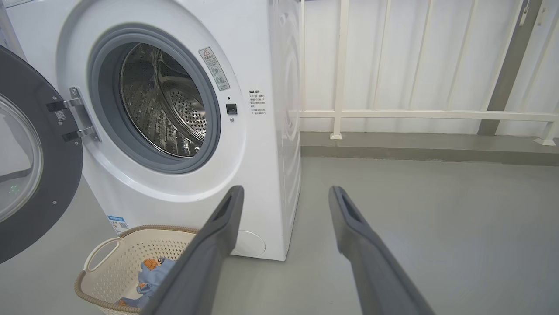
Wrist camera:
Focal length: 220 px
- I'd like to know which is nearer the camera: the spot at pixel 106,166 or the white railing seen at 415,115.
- The spot at pixel 106,166.
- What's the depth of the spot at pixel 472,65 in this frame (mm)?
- 997 millimeters.
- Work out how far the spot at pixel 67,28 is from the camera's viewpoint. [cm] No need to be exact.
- 42 centimeters.
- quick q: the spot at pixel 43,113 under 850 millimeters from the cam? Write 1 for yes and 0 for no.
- 1
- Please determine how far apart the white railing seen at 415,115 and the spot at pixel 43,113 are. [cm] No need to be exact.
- 140 centimeters.
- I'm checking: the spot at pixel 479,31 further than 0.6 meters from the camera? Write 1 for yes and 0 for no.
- 1
